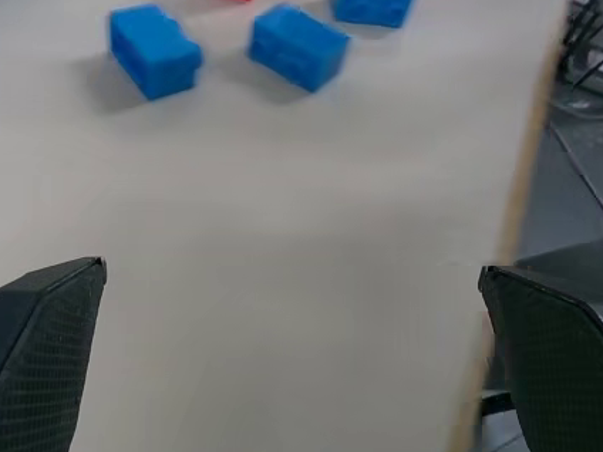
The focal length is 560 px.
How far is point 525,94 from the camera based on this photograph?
0.217 m

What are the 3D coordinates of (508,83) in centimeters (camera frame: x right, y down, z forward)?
(7.8, -5.4, 22.0)

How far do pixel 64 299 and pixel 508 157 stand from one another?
0.157m

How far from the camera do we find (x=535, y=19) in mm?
251

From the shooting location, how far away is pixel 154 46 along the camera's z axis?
190 mm

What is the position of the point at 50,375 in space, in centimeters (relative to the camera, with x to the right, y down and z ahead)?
(-3.3, 2.0, 7.1)

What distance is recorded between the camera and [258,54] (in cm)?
21.0

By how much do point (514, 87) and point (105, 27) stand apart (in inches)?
6.14

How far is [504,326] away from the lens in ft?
0.325

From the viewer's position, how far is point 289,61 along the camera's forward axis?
0.205 metres

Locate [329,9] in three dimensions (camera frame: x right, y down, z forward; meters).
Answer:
(0.011, -0.091, 0.240)

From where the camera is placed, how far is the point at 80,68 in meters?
0.192

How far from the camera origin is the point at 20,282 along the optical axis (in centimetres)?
7.8

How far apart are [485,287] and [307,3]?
0.174 meters

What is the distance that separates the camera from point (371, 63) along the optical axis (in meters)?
0.218
